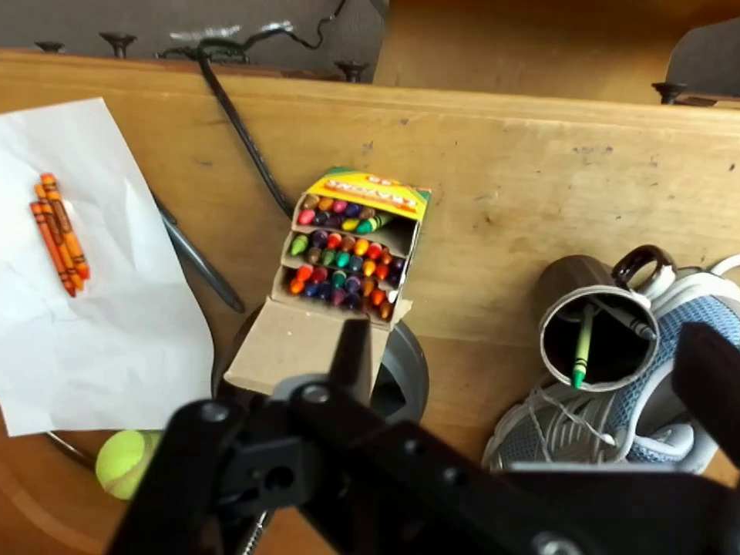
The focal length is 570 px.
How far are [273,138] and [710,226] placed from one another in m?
0.328

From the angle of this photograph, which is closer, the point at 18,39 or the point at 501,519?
the point at 501,519

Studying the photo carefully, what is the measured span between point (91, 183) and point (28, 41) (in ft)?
3.271

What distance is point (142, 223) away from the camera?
1.461ft

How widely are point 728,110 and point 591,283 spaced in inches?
6.46

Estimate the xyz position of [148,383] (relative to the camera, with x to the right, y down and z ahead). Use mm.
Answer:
(-190, 92, 505)

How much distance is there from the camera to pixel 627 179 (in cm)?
39.4

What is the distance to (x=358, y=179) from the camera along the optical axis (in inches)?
15.64

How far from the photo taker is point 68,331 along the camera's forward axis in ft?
1.683

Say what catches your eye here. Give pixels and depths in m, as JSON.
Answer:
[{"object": "dark brown mug", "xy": [571, 282], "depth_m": 0.359}, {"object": "greyish crayon", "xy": [632, 320], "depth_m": 0.353}, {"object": "green crayon", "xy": [583, 346], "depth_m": 0.377}]

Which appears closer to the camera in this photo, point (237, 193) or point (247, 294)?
point (237, 193)

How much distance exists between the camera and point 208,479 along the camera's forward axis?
0.301 ft

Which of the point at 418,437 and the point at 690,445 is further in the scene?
the point at 690,445

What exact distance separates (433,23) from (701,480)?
27.43 inches

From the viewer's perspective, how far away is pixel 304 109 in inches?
16.36

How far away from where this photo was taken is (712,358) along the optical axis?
133 mm

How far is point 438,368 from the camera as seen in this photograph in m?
0.475

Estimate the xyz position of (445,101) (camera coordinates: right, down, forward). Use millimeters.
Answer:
(54, -125, 399)
